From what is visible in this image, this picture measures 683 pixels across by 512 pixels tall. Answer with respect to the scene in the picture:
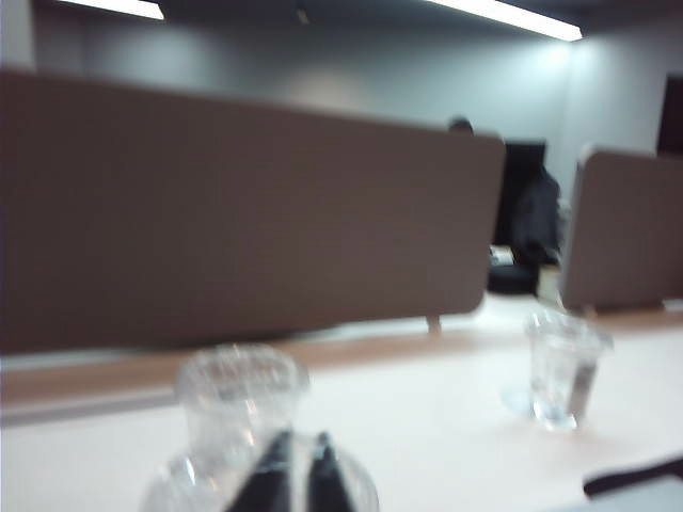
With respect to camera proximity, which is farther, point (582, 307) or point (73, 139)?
point (582, 307)

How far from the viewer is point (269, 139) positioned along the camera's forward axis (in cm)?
64.7

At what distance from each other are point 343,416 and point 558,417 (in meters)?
0.26

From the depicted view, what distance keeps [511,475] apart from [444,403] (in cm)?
14.2

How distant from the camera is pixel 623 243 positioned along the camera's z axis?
1028 mm

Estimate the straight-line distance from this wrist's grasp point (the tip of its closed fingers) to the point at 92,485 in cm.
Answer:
41.2

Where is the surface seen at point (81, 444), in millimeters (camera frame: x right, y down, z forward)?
(-259, 180, 468)

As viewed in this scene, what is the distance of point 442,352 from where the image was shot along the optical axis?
782mm

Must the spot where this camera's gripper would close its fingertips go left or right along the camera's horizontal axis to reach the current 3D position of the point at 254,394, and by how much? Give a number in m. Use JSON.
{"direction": "left", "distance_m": 0.056}

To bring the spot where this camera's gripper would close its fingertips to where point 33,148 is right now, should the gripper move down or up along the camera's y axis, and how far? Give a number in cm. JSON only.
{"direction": "up", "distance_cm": 15.7}

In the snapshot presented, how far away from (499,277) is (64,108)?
0.95m

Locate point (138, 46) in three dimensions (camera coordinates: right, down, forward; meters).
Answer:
(-1.194, -1.188, 2.740)

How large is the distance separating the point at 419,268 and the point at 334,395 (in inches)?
11.89

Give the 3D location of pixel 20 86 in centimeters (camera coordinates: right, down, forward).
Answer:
(-34.9, -18.0, 51.3)

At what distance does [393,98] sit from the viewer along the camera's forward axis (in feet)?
10.20

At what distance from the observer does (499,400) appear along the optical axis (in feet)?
2.08

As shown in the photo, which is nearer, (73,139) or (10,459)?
(10,459)

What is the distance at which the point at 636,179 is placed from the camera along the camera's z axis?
3.236ft

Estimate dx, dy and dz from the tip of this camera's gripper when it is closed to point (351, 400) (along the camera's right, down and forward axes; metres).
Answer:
(0.011, 0.139, 0.502)

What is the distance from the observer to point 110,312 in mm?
619

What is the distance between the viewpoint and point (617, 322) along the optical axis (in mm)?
1038

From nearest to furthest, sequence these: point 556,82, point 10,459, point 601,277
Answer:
point 10,459, point 601,277, point 556,82

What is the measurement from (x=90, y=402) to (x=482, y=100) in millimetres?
3172

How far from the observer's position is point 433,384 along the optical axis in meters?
0.66

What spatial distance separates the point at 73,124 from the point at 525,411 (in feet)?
2.08

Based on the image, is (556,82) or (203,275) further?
(556,82)

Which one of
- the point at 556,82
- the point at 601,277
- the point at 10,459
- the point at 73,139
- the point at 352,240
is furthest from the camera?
the point at 556,82
